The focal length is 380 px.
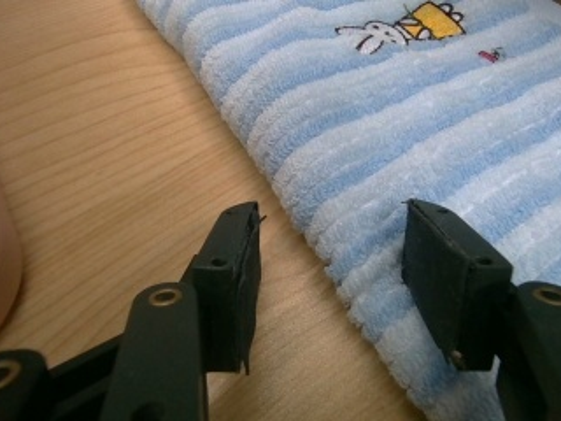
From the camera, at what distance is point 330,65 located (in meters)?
0.132

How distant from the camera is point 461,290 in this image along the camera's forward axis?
0.223 feet

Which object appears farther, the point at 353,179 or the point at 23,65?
the point at 23,65

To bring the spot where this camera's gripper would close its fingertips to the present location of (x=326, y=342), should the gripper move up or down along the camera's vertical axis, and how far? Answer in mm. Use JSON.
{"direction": "down", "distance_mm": 30}

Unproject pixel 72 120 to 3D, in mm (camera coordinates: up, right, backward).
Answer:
(34, -77, -143)

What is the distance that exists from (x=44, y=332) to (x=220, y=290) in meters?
0.066

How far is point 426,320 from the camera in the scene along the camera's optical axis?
0.265 feet

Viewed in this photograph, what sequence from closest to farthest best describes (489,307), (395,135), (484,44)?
1. (489,307)
2. (395,135)
3. (484,44)

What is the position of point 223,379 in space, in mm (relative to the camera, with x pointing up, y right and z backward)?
(-44, -15, -99)

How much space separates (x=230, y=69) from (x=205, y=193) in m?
0.044

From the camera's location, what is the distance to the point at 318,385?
3.85 inches

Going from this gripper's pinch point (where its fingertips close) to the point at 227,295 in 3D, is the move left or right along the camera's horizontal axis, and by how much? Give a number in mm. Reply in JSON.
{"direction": "left", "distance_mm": 24}

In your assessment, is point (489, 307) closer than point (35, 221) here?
Yes

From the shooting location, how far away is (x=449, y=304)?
72 millimetres

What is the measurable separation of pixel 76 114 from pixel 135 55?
3.8 centimetres

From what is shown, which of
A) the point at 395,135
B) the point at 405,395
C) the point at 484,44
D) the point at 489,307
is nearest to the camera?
the point at 489,307

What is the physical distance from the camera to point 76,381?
6.1 cm

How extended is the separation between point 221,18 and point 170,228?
83mm

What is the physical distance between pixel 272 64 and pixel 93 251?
3.30 inches

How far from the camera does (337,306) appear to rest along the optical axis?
0.356 feet

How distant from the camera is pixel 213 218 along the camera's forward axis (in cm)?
12.2

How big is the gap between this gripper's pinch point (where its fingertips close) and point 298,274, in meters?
0.015

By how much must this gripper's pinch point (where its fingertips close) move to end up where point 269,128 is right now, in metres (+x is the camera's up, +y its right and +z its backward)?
(0.032, -0.017, -0.008)

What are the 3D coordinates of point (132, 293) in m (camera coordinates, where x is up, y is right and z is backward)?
(-0.024, -0.042, -0.109)

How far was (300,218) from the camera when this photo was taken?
0.113 meters

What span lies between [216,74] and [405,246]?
8.8 cm

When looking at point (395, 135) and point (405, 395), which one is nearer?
point (405, 395)
